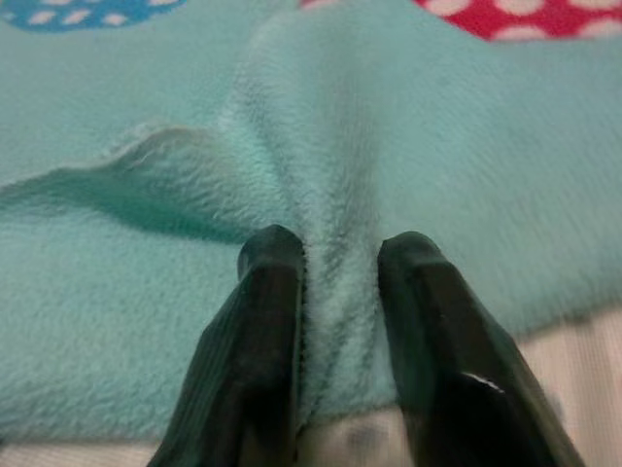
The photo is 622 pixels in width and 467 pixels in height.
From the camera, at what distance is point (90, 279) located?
3.82 inches

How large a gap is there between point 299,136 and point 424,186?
0.121ft

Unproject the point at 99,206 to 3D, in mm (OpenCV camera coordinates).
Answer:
(-53, -6, 100)

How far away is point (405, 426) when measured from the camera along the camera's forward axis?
0.247 ft

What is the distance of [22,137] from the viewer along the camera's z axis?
5.05 inches

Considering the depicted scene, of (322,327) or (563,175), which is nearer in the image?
(322,327)

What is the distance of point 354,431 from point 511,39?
12.3cm

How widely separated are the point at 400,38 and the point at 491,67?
0.104 ft

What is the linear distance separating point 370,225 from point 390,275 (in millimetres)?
19

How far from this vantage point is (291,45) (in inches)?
4.32

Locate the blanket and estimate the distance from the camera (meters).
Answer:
(334, 196), 0.090 meters

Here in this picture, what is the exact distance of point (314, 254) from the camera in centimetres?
8.3

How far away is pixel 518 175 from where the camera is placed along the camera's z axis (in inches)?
4.12

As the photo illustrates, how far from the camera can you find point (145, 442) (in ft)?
0.26

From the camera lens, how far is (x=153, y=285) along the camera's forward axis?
0.10 metres

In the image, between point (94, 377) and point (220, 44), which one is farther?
point (220, 44)

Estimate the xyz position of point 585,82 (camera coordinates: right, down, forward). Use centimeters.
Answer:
(8.2, -4.5, 11.8)

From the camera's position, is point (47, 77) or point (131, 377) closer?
point (131, 377)
